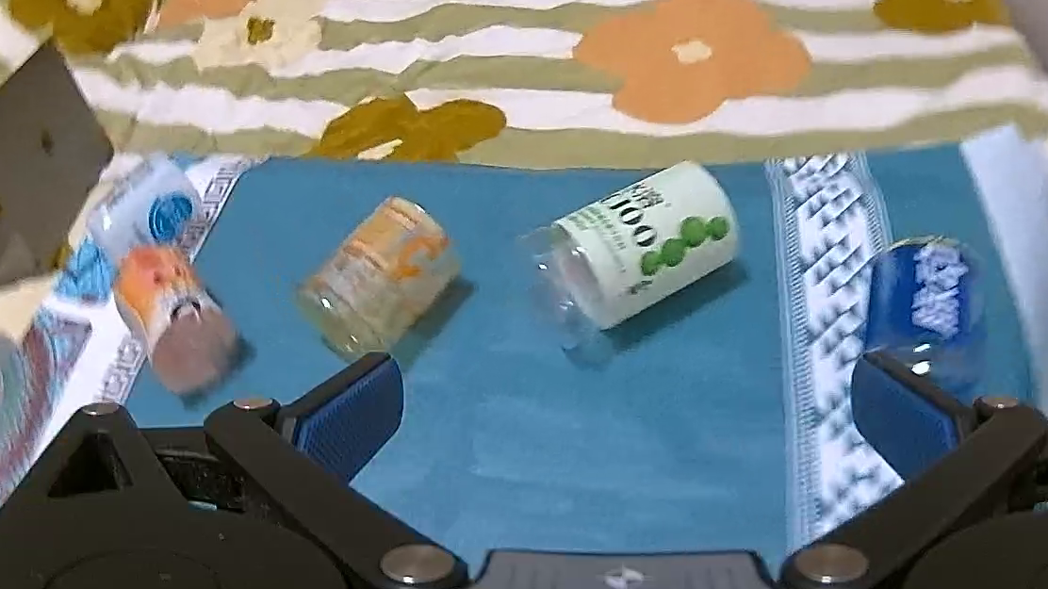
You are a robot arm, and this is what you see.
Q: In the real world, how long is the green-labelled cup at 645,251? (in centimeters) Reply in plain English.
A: Lengthwise, the green-labelled cup at 645,251 comes in at around 12.4 cm.
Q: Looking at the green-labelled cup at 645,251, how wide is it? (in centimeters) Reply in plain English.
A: The width across the green-labelled cup at 645,251 works out to 5.9 cm.
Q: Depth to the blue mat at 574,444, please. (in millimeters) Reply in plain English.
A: The blue mat at 574,444 is at a depth of 331 mm.
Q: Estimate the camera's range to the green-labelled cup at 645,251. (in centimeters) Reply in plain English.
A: The camera is separated from the green-labelled cup at 645,251 by 34.7 cm.
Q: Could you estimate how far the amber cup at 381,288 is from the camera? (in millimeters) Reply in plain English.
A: The amber cup at 381,288 has a depth from the camera of 342 mm.
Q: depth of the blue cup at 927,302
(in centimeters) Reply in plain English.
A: From the lens, the blue cup at 927,302 is about 30.5 cm away.
